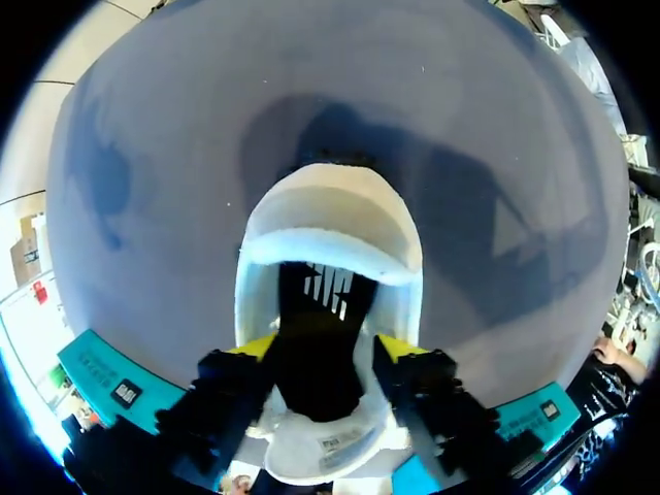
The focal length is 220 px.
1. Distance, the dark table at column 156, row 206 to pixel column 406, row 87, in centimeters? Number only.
26
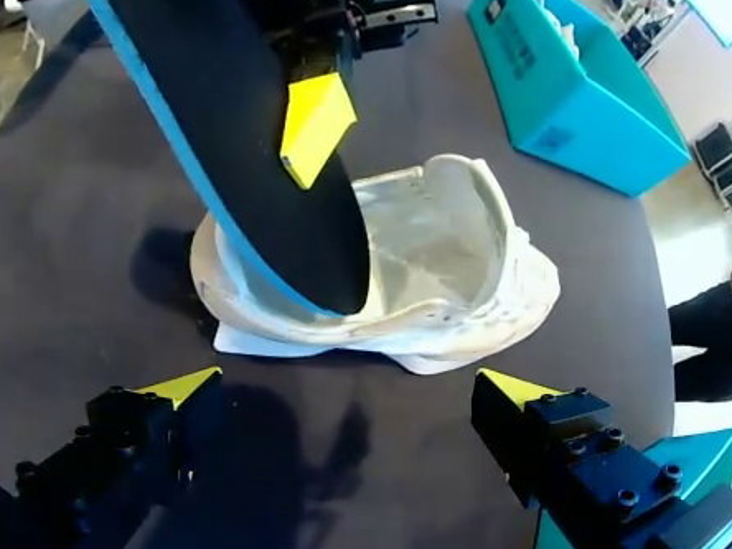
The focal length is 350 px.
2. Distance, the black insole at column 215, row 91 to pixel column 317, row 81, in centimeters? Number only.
5
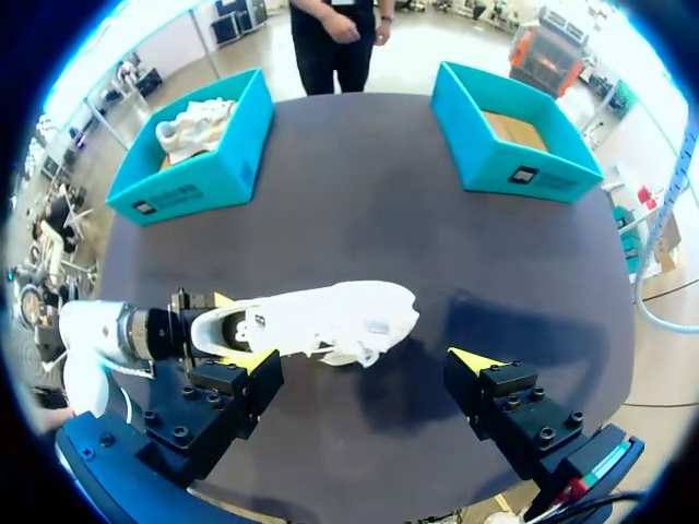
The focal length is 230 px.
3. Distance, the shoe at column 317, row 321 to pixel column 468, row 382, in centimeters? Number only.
19
